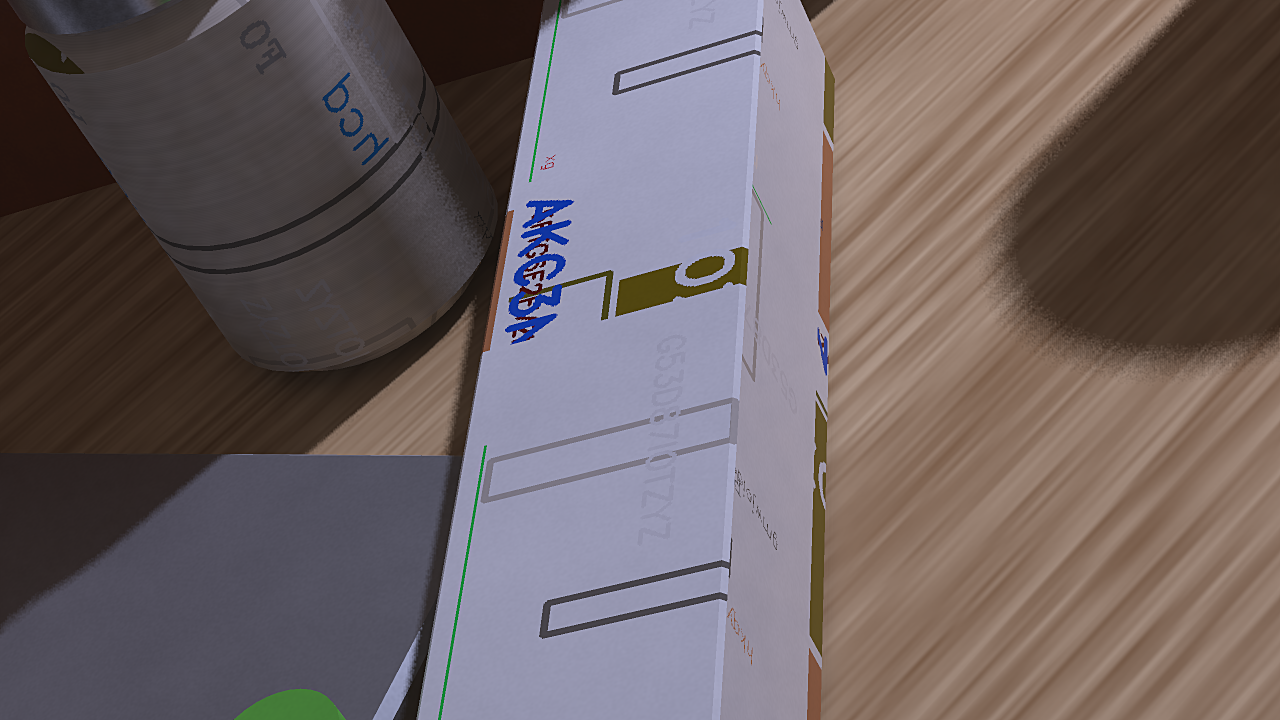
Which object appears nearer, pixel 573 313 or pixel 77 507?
pixel 573 313

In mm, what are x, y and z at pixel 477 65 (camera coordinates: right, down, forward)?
(-36, -65, 536)

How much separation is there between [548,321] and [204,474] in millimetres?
89

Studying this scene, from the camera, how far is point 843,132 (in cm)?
46.7

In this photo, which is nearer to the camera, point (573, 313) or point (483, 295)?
point (573, 313)

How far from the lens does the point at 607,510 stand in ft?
1.166

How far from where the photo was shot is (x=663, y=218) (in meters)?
0.402

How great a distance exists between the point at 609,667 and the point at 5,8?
272 millimetres

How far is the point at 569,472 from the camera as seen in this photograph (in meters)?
0.365

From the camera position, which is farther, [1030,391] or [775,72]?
[775,72]

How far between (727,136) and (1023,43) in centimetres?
8.2

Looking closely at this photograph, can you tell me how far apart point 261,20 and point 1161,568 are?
181 millimetres

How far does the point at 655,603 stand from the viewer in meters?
0.337

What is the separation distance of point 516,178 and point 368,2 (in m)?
0.048

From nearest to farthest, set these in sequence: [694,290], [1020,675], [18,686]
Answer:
[1020,675] < [694,290] < [18,686]

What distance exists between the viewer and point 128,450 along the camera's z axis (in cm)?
48.6

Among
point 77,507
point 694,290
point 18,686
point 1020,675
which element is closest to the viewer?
point 1020,675

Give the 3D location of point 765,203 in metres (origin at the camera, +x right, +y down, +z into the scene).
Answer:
(0.021, -0.026, 0.405)

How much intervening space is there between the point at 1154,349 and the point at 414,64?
154 millimetres

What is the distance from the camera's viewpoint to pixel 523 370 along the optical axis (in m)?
0.388

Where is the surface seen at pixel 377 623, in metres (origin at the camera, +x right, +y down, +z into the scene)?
(-0.043, 0.043, 0.400)

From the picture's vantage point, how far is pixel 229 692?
402 millimetres

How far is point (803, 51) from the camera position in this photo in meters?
0.459
